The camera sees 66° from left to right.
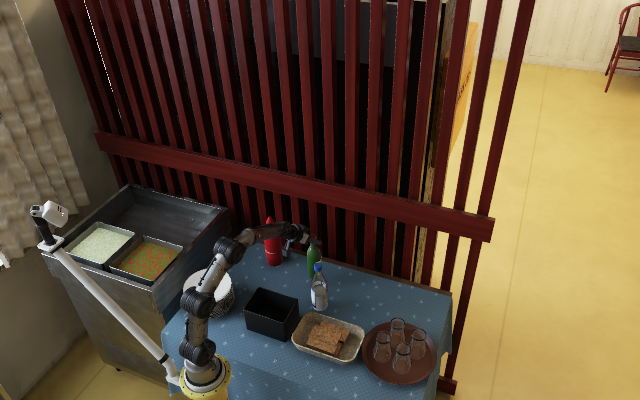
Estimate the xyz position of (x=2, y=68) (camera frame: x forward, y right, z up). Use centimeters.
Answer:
(207.9, -133.1, 55.1)

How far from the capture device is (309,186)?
2.110 meters

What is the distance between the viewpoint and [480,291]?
10.168 feet

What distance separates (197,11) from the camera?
1.859m

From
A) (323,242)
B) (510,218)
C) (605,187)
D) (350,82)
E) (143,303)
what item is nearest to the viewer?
(350,82)

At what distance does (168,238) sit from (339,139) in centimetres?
95.2

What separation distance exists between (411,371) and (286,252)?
631mm

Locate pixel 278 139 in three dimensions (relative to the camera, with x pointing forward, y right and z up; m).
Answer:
(2.100, -0.176, 0.256)

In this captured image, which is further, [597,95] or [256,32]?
[597,95]

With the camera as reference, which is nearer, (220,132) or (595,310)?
(220,132)

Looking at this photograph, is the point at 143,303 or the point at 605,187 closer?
the point at 143,303

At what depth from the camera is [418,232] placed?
233.6 cm

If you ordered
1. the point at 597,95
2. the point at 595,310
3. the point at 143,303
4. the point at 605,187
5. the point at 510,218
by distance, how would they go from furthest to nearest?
the point at 597,95 > the point at 605,187 > the point at 510,218 > the point at 595,310 > the point at 143,303

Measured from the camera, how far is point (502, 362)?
8.840 ft

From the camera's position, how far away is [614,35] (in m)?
5.355

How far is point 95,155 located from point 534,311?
268.7 cm

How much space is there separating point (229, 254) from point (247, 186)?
79.9cm

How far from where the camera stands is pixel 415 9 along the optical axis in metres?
1.752

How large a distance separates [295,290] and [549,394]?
4.829ft

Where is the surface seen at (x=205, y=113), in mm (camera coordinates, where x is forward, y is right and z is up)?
(2182, -504, 381)

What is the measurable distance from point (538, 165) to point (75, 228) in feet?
11.621

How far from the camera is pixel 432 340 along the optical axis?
6.259 feet

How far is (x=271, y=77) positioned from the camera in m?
1.925
